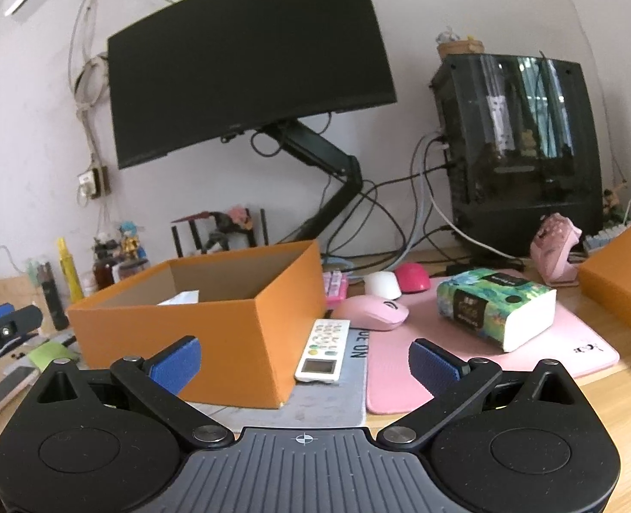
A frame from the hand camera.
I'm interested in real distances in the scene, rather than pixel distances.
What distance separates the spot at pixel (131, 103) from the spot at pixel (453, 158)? ~72 centimeters
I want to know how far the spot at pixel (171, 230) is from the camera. ~82 centimeters
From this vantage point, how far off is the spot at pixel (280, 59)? ~51 centimeters
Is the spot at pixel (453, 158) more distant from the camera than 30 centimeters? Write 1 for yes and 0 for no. 1
